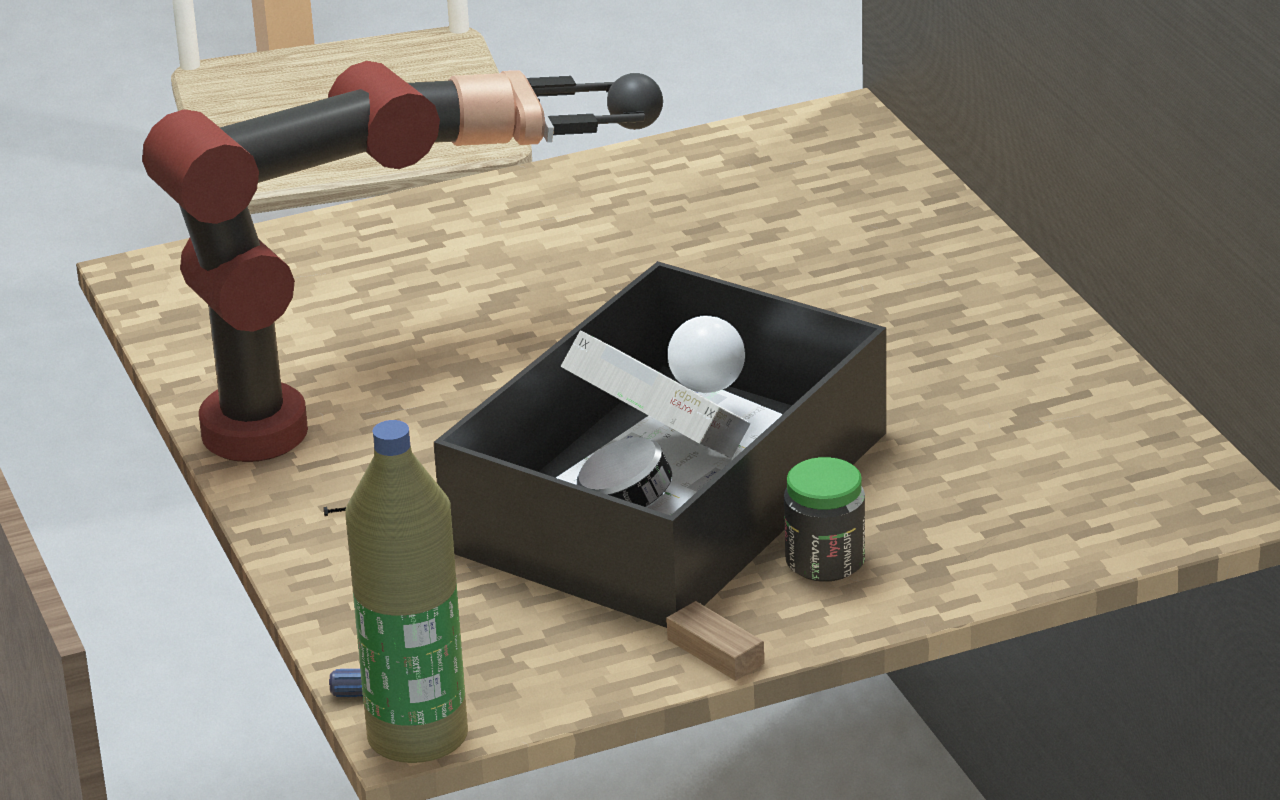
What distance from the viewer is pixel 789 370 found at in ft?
11.556

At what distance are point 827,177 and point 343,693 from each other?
104.0cm

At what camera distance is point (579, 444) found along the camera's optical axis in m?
3.497

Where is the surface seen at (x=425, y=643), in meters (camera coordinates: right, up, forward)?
(-0.180, -0.205, 3.022)

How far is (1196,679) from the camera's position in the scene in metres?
3.656

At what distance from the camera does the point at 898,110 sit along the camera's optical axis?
404.7cm

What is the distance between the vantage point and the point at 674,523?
317.3 centimetres

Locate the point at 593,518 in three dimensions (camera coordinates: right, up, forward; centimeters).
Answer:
(-4.2, -10.6, 322.4)

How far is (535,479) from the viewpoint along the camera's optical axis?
127.62 inches

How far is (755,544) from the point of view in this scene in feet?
10.894

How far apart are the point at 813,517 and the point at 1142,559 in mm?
312

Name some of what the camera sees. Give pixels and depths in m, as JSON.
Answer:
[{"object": "bottle", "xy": [406, 604], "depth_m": 2.996}, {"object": "ball", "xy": [635, 99], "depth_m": 3.580}]

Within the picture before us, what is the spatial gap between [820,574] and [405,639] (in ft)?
1.474

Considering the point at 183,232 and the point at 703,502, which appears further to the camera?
the point at 183,232

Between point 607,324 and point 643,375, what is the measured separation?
0.166 meters

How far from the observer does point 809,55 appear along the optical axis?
5.963m

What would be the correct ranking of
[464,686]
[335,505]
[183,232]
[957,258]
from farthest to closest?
[183,232] → [957,258] → [335,505] → [464,686]

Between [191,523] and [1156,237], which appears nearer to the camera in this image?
[1156,237]
